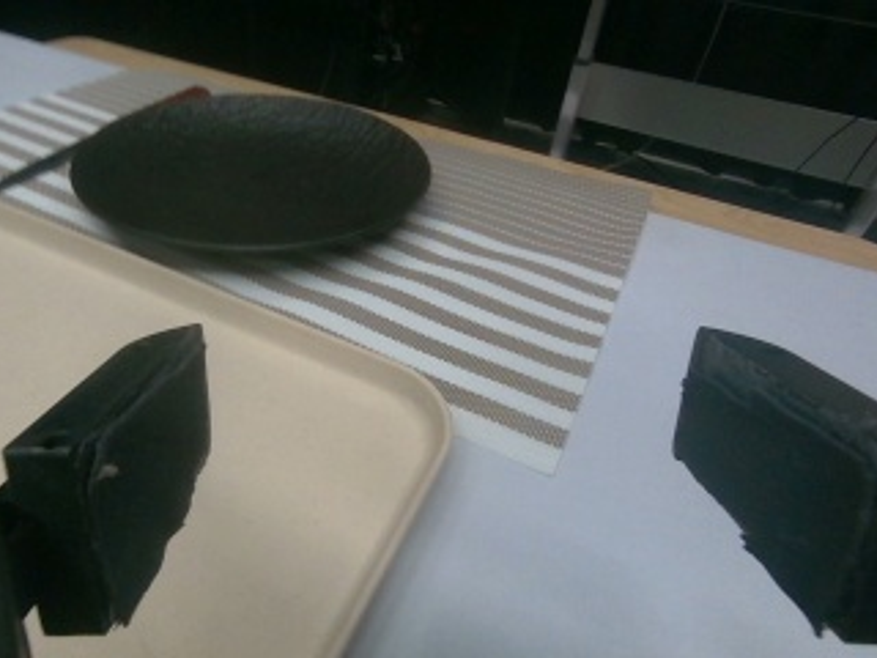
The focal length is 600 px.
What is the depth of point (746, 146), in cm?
149.3
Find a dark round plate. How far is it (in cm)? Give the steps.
Pixel: (223, 171)
Edges: (72, 174), (428, 174)
Apparent size = 428 - 72 = 356 px
True size ≈ 20.1 cm
Distance = focal length * true size / apparent size = 600 * 20.1 / 356 = 33.9 cm
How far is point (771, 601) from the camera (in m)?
0.190
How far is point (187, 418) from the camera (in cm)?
8.5
